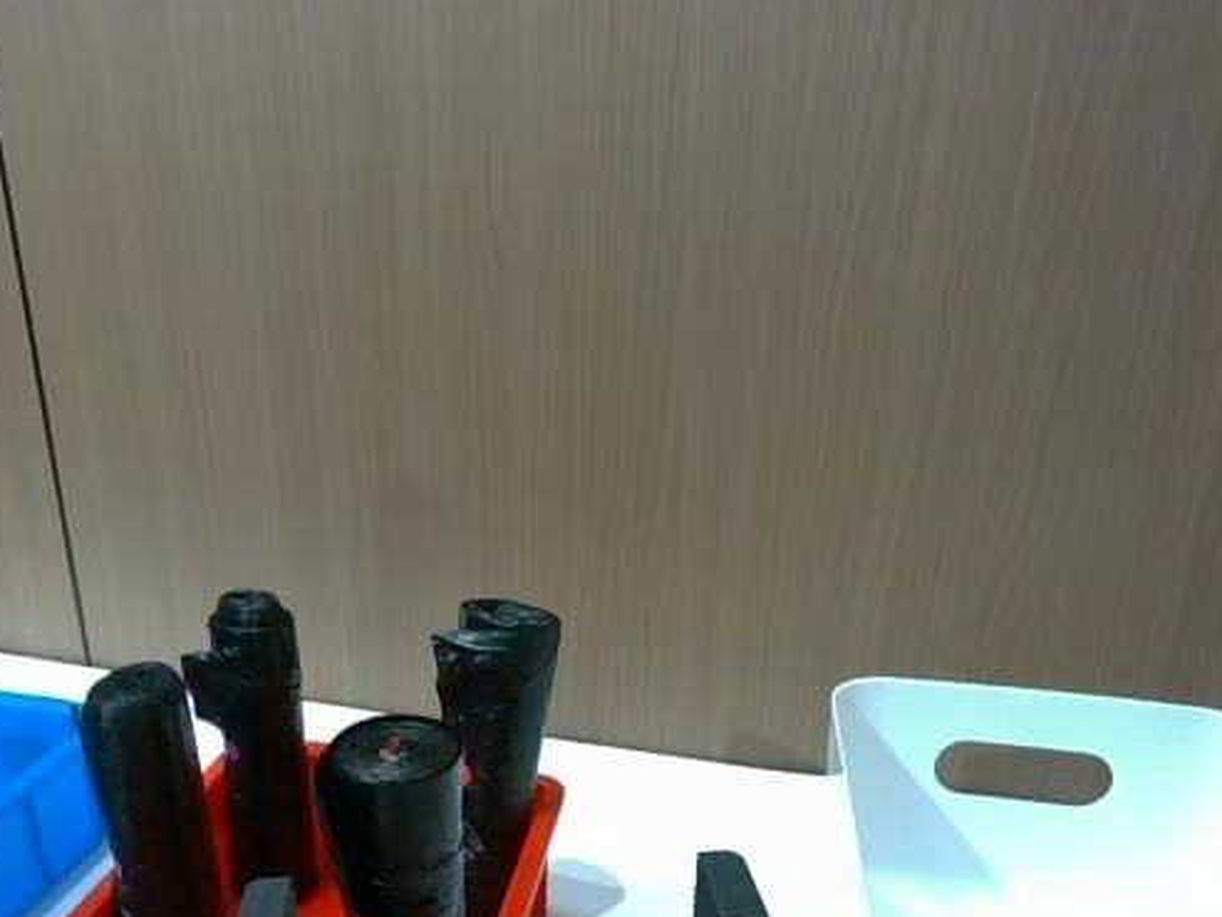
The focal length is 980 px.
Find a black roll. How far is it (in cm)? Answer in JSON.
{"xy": [135, 722], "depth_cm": 35.9}
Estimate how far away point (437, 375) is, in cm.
59.9
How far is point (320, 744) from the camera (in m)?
0.525
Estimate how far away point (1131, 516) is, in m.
0.509
